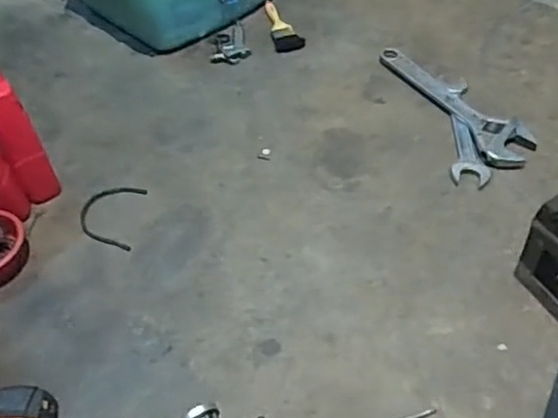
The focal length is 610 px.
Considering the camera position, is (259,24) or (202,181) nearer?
(202,181)

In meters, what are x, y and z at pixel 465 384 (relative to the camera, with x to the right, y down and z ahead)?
(0.238, 0.224, 0.777)

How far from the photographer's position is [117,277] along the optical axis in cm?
92.1

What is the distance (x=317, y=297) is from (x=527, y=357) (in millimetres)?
295

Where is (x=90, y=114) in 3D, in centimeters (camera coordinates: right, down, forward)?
(-36.3, -18.3, 120.1)

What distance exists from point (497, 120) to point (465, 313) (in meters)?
0.40

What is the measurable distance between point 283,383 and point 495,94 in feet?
2.35

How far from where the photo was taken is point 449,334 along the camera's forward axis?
0.83m

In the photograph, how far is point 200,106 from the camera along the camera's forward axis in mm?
1181

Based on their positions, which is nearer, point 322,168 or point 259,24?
point 322,168

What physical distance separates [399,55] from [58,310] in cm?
80.9

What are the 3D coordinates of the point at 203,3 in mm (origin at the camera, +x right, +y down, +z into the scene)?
(-155, -422, 1267)

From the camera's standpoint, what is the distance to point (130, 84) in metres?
1.25

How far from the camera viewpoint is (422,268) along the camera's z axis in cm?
90.0

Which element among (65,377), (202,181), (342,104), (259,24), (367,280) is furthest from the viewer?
(259,24)

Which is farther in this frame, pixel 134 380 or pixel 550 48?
pixel 550 48

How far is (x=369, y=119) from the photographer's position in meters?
1.14

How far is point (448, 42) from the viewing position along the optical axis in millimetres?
1299

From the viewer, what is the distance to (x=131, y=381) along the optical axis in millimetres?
795

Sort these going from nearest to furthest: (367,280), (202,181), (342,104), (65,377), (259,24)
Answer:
(65,377) → (367,280) → (202,181) → (342,104) → (259,24)

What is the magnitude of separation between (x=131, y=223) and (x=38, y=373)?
0.895 ft

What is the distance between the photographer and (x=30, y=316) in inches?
35.35

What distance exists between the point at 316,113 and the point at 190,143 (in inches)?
9.52
